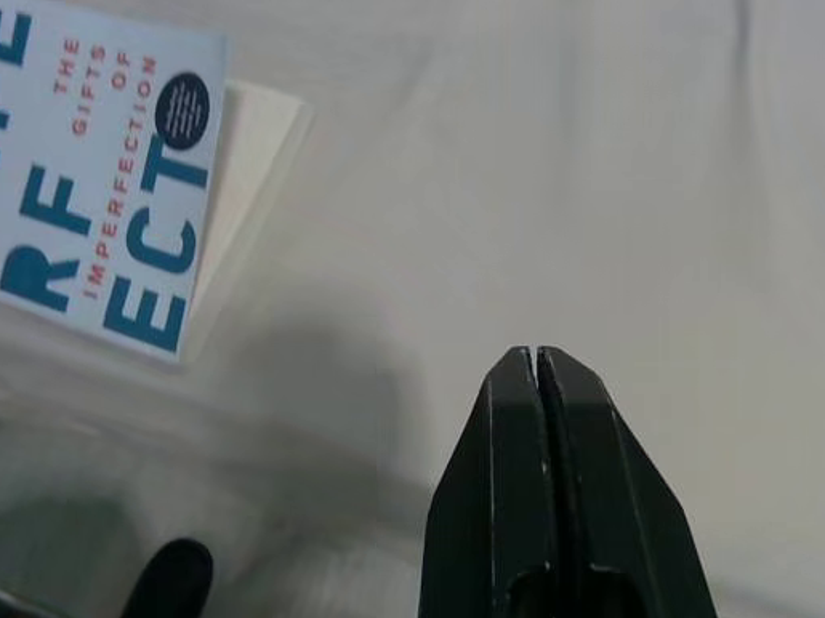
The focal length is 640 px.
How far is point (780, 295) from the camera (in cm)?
31.5
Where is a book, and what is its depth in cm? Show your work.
Pixel: (96, 108)
Edges: (53, 320), (100, 15)
Apparent size = √((100 − 53)² + (320 − 15)²) = 309 px
Physical size ≈ 14.9 cm
Depth = focal length × physical size / apparent size = 640 × 14.9 / 309 = 30.9 cm
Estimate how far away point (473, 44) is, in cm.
36.6
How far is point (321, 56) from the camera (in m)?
0.361
